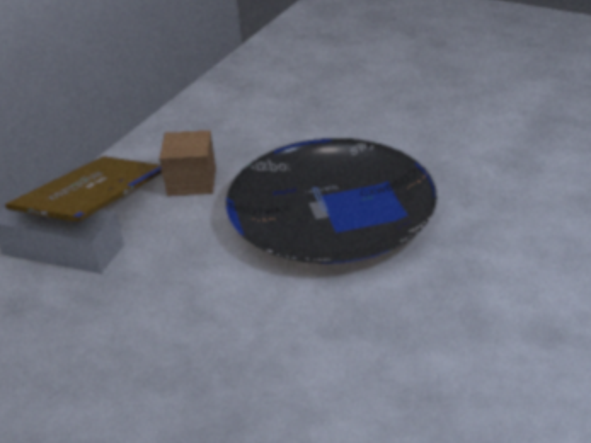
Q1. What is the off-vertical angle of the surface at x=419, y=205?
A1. 63°

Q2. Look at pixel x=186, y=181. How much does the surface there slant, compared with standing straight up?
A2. 0°

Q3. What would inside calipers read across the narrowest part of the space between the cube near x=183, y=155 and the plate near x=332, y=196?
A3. 2.6 centimeters

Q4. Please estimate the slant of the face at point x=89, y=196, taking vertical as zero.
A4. 73°

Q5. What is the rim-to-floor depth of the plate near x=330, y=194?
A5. 2.1 centimeters

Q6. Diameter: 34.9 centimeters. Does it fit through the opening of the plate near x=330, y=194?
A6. no

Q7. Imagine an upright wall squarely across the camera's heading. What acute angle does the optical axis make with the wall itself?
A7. 53°

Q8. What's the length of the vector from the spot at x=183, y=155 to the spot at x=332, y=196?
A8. 16.6 centimeters

